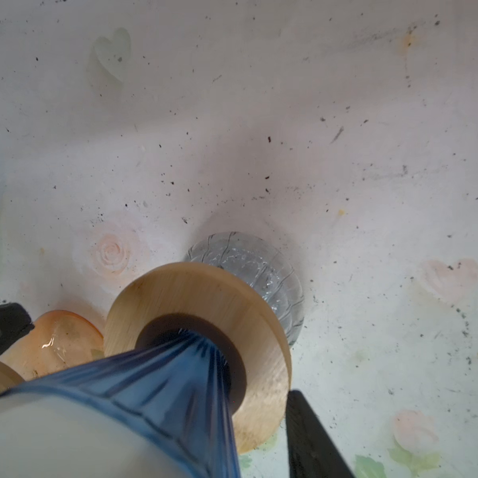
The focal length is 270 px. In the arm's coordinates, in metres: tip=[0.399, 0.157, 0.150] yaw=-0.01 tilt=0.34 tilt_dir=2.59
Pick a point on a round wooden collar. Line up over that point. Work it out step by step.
Round wooden collar: pixel (191, 296)
Spot straight below the gripper: (255, 355)
Error right in the image ~ -0.030 m
Error up in the image ~ 0.023 m
Image right, in the arm's axes = (cos(yaw), sin(yaw)) = (cos(-0.01), sin(-0.01)) = (1.000, -0.010)
Image up, in the arm's axes = (-sin(yaw), cos(yaw)) = (0.010, 1.000)
Move = error right * image right + error up * image up = -0.030 * (1.000, -0.010) + 0.023 * (0.010, 1.000) = (-0.030, 0.023) m
Target = tip + move = (0.399, 0.157) + (-0.030, 0.023) = (0.369, 0.180) m
Length of the move = sqrt((-0.030)**2 + 0.023**2) = 0.038 m
Already lined up (within 0.02 m)? 0.038 >= 0.02, so no
